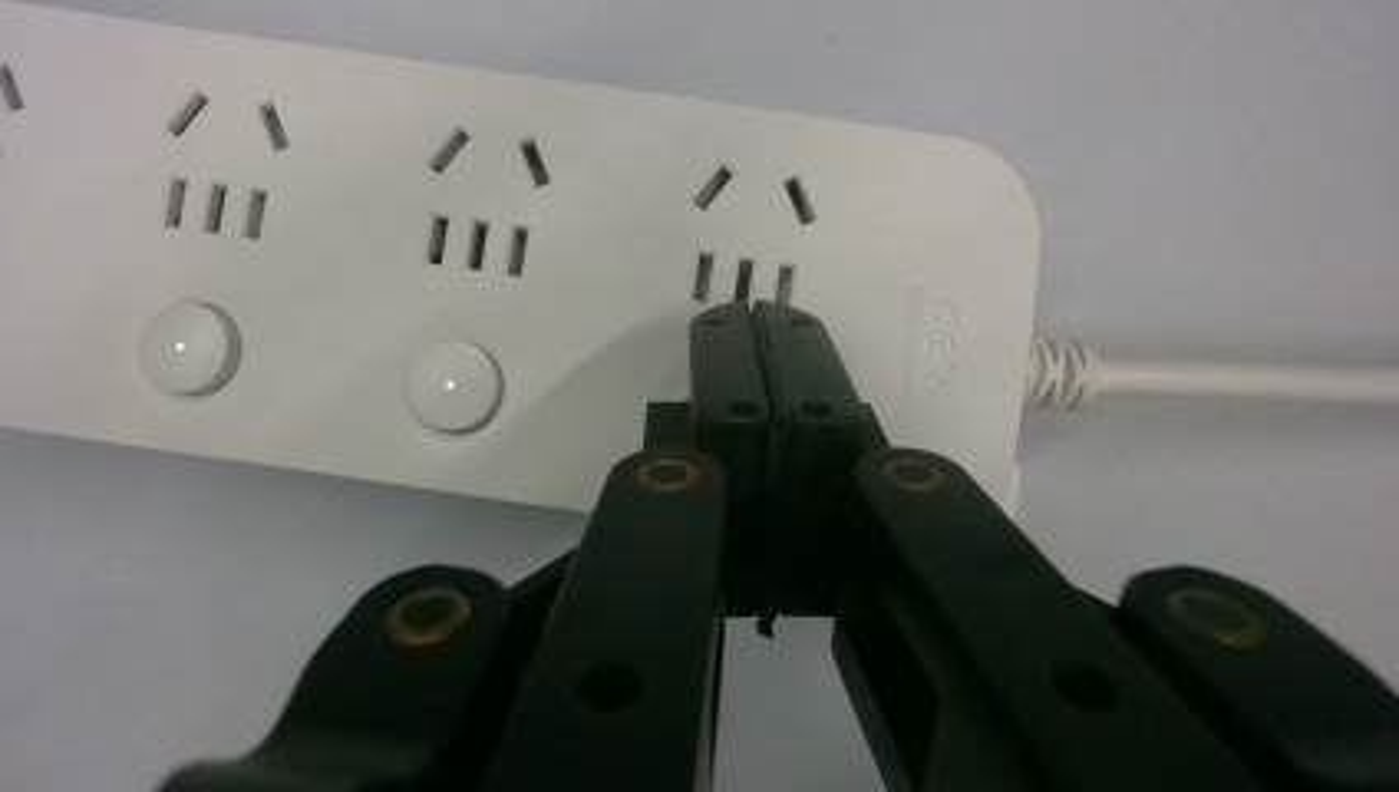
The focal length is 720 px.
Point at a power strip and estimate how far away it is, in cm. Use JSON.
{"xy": [367, 262], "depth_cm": 11.3}
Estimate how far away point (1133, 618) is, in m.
0.061
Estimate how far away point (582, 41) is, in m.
0.147
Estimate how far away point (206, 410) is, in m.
0.112
